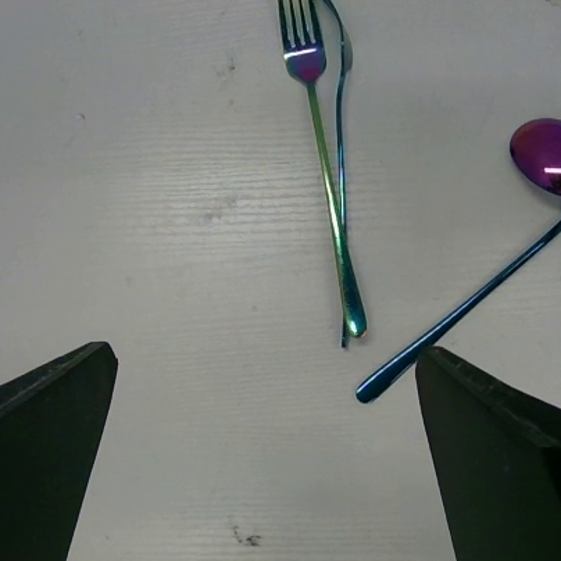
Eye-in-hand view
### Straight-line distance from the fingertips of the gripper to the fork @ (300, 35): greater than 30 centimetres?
No

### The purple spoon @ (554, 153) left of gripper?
No

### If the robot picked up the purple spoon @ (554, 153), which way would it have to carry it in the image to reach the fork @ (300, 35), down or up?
up

